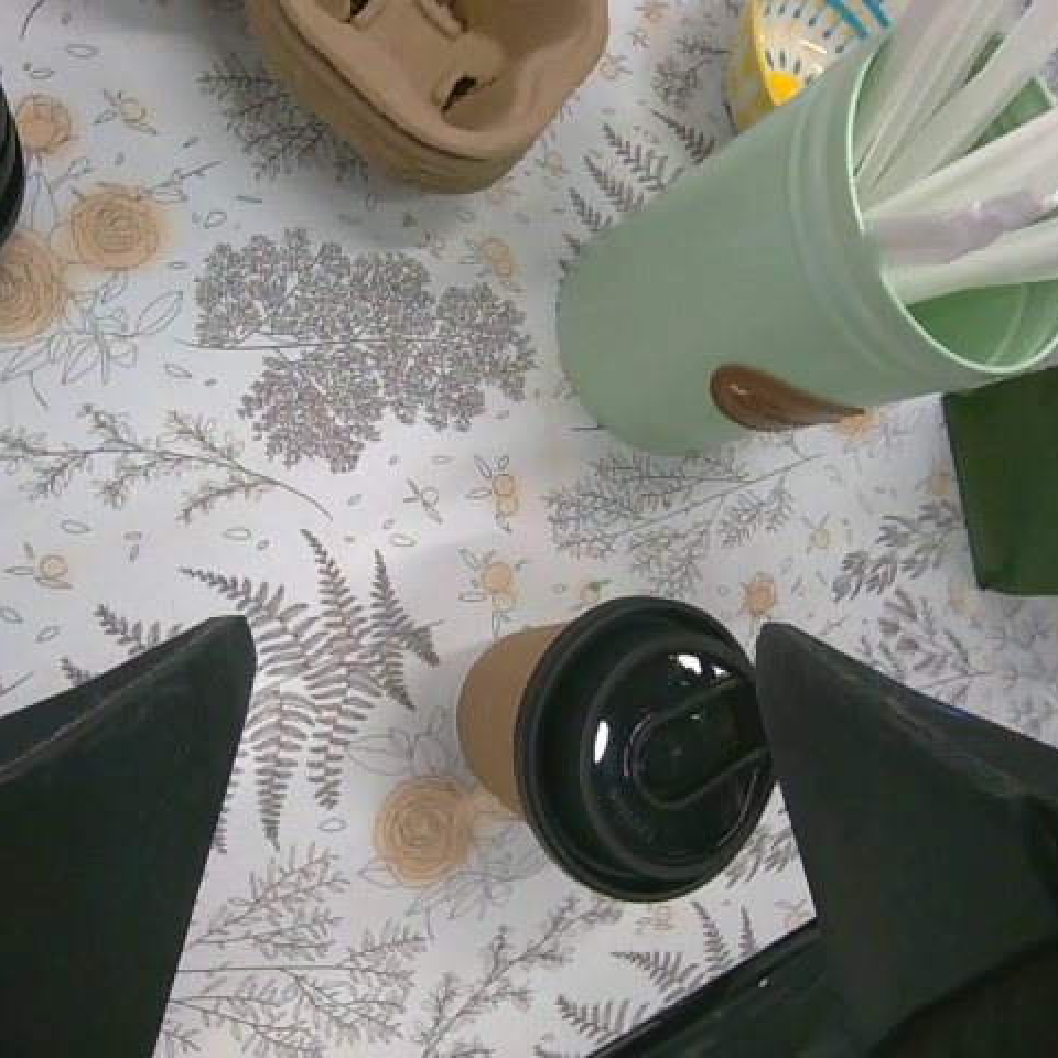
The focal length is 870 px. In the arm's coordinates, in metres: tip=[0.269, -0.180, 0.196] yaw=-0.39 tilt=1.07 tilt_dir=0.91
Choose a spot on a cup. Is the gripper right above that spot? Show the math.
Cup: pixel (607, 726)
Where the gripper would land: (284, 643)
Gap right in the image ≈ 0.067 m
Gap up in the image ≈ -0.022 m
Image right, in the arm's axes = (cos(yaw), sin(yaw)) = (cos(-0.39), sin(-0.39)) = (0.925, -0.380)
Image up, in the arm's axes = (-sin(yaw), cos(yaw)) = (0.380, 0.925)
Move = gap right × image right + gap up × image up = 0.067 × (0.925, -0.380) + (-0.022) × (0.380, 0.925) = (0.054, -0.046) m
Target = tip + move = (0.269, -0.180) + (0.054, -0.046) = (0.323, -0.226) m
Length of the move = √(0.054² + (-0.046)²) = 0.071 m
Lined up (within 0.02 m)? 0.071 ≥ 0.02, so no
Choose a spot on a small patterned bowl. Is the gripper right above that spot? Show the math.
Small patterned bowl: pixel (787, 42)
Where the gripper would land: (284, 643)
Gap right in the image ≈ 0.219 m
Gap up in the image ≈ 0.287 m
Image right, in the arm's axes = (cos(yaw), sin(yaw)) = (cos(-0.39), sin(-0.39)) = (0.925, -0.380)
Image up, in the arm's axes = (-sin(yaw), cos(yaw)) = (0.380, 0.925)
Move = gap right × image right + gap up × image up = 0.219 × (0.925, -0.380) + 0.287 × (0.380, 0.925) = (0.312, 0.182) m
Target = tip + move = (0.269, -0.180) + (0.312, 0.182) = (0.581, 0.002) m
Length of the move = √(0.312² + 0.182²) = 0.361 m
Lined up (within 0.02 m)? 0.361 ≥ 0.02, so no
